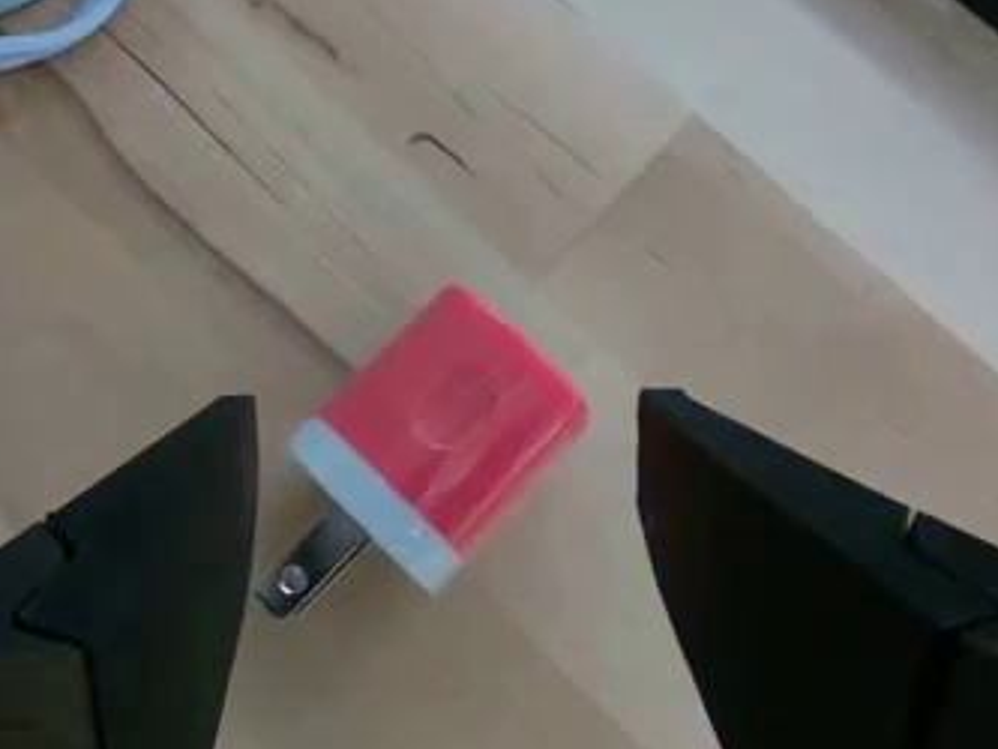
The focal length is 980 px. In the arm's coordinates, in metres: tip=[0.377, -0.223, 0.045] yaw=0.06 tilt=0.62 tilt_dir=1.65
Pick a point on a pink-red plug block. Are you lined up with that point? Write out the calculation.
Pink-red plug block: pixel (442, 435)
Going straight down, the gripper lands at: (455, 459)
Gap right in the image ≈ -0.002 m
Gap up in the image ≈ 0.003 m
Image right, in the arm's axes = (cos(yaw), sin(yaw)) = (cos(0.06), sin(0.06)) = (0.998, 0.060)
Image up, in the arm's axes = (-sin(yaw), cos(yaw)) = (-0.060, 0.998)
Move = gap right × image right + gap up × image up = -0.002 × (0.998, 0.060) + 0.003 × (-0.060, 0.998) = (-0.002, 0.003) m
Goal = tip + move = (0.377, -0.223) + (-0.002, 0.003) = (0.375, -0.220) m
Length of the move = √((-0.002)² + 0.003²) = 0.004 m
Lined up (within 0.02 m)? 0.004 < 0.02, so yes
